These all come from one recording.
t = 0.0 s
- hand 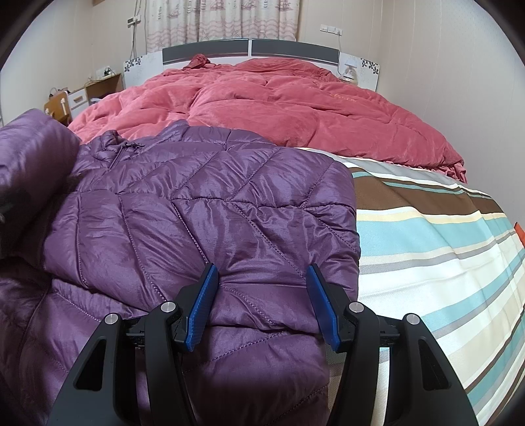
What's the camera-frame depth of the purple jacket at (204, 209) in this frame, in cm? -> ~13.2 centimeters.
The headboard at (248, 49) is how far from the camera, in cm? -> ~146.8 centimeters.
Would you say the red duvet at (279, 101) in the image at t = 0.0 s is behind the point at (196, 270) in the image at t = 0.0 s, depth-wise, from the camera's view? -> Yes.
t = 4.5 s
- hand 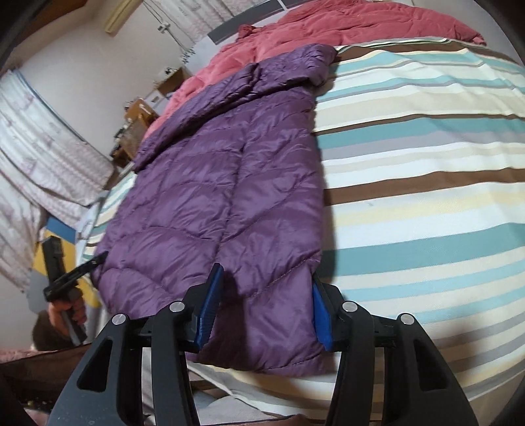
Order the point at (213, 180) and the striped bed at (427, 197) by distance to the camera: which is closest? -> The striped bed at (427, 197).
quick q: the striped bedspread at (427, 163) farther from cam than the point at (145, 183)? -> No.
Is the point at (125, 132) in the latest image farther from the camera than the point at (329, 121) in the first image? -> Yes.
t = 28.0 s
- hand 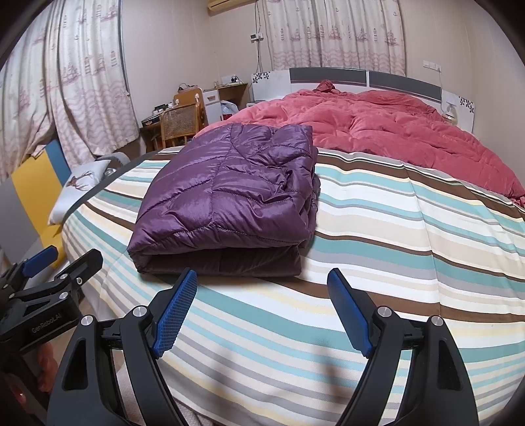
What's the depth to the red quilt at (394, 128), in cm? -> ~64.3 centimeters.
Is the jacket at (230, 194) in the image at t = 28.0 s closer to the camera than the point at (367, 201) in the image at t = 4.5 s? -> No.
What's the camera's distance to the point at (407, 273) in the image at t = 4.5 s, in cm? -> ~9.3 centimeters.
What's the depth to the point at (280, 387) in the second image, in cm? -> ~9.2 centimeters.
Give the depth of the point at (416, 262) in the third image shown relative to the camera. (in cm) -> ~19.2 centimeters.
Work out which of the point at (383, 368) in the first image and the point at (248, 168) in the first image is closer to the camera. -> The point at (383, 368) in the first image.
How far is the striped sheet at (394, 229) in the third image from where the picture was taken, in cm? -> ~24.2 centimeters.
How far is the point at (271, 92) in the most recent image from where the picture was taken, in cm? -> ~218.7 centimeters.
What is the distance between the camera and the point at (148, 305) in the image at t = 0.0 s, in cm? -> ~8.7 centimeters.
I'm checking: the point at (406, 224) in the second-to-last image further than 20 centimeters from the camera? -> No.
